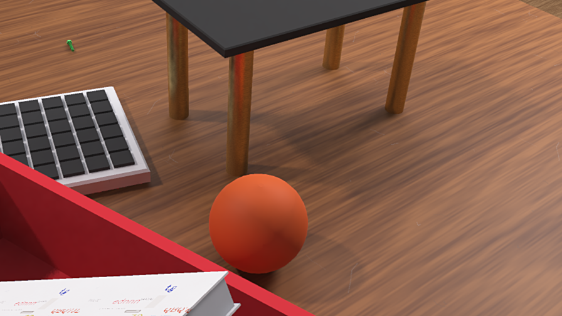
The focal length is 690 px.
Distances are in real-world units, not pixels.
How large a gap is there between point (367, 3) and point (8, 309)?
0.36 meters

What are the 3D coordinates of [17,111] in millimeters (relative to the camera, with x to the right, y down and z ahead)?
(-223, -39, 585)

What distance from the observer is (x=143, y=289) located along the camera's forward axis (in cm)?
29.7

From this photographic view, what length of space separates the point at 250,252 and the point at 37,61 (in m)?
0.36

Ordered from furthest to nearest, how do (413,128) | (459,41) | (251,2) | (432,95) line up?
(459,41), (432,95), (413,128), (251,2)

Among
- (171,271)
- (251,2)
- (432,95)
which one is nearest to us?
(171,271)

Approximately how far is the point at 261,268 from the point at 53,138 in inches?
8.55

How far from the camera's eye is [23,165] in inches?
17.02

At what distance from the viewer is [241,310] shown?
0.37m

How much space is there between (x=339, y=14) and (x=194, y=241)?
20.3 cm

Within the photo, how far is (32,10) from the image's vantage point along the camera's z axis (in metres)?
0.77

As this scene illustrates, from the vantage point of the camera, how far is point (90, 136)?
558mm

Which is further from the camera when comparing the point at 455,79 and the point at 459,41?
the point at 459,41

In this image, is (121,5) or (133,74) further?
(121,5)

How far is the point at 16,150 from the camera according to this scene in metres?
0.54

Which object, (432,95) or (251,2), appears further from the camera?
(432,95)

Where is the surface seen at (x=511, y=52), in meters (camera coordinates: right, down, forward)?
(0.255, -0.116, 0.766)

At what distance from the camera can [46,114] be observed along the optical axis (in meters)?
0.58

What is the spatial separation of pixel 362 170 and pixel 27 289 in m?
0.31

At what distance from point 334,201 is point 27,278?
0.23 metres

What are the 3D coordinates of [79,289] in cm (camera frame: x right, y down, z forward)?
(-9.4, 6.1, 32.1)

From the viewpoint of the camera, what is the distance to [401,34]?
605mm

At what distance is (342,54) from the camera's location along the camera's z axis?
73.5cm
